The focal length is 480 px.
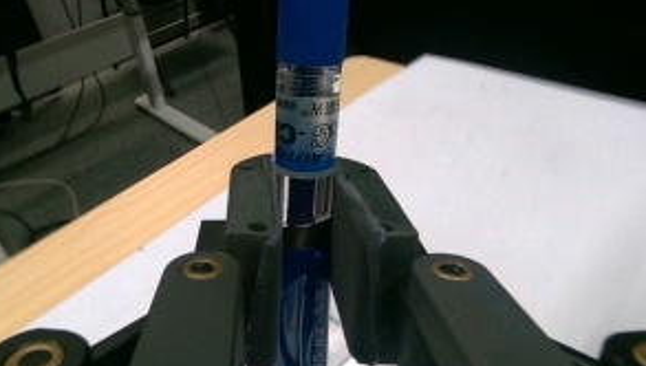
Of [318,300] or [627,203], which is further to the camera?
[627,203]

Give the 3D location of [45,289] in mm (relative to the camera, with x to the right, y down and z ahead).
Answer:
(-206, 79, 331)

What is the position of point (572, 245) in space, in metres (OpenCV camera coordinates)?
(0.163, 0.042, 0.335)

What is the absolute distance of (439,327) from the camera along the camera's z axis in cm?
6.5

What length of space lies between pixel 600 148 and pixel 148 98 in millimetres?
1601

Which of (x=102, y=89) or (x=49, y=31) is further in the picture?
(x=102, y=89)

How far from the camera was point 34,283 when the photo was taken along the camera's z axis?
0.336m

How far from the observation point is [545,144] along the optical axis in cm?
42.8

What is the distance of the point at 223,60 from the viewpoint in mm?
2085

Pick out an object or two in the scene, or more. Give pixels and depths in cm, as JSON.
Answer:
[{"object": "pen", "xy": [307, 95], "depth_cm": 8.5}]

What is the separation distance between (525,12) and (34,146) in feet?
5.265

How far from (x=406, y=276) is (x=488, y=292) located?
0.047ft

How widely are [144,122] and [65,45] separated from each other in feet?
1.446

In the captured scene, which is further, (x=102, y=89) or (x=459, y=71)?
(x=102, y=89)

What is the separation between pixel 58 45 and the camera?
1330mm

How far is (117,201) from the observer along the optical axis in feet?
1.337

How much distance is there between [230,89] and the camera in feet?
6.164

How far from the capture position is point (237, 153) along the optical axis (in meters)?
0.460
